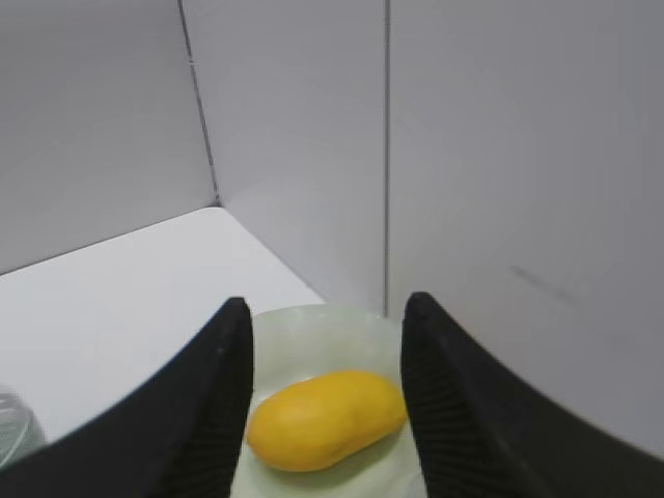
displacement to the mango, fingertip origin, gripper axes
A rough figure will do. left 1 mm, down 203 mm and forward 177 mm
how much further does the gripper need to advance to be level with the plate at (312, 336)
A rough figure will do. roughly 284 mm
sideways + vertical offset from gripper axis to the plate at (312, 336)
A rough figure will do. left 11 mm and down 209 mm
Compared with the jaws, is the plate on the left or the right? left
